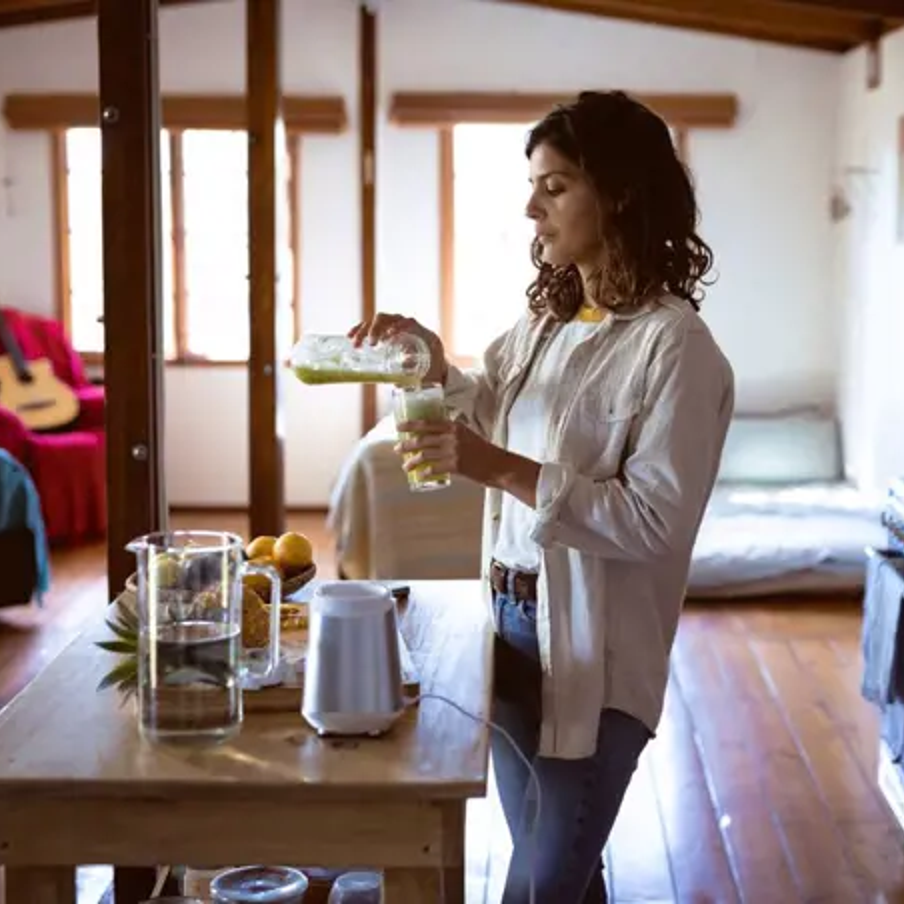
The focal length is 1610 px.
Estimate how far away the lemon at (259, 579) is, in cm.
218.6
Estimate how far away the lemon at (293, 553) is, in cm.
241.8
